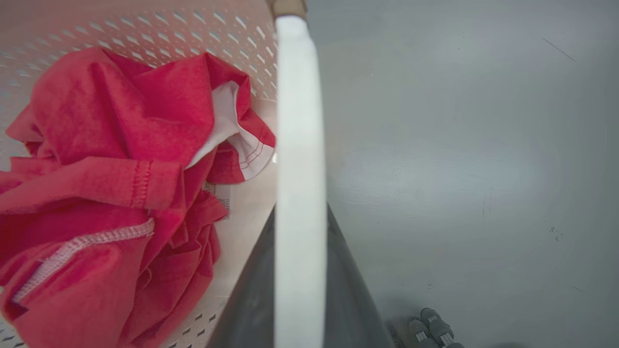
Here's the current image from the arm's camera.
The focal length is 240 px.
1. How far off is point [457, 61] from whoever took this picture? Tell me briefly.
Its depth is about 25.4 cm.
